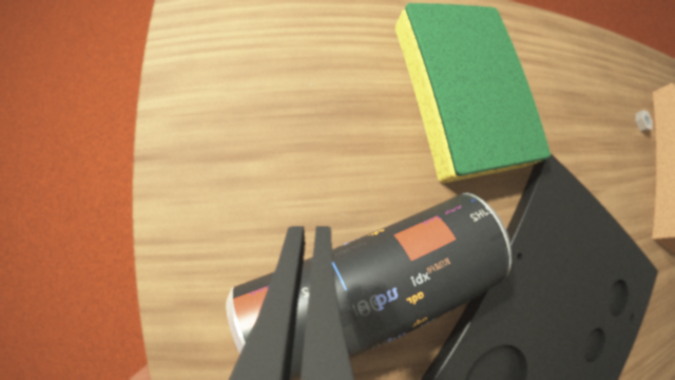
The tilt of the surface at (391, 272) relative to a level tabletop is 20°.
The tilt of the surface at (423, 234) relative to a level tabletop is 42°.
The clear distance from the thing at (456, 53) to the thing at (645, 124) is 175 millimetres.
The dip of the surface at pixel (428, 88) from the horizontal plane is 89°.
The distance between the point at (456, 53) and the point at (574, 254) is 158 millimetres.
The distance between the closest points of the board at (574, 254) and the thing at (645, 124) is 121 millimetres.
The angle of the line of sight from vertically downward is 12°.
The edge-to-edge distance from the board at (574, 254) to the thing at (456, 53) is 6 millimetres.
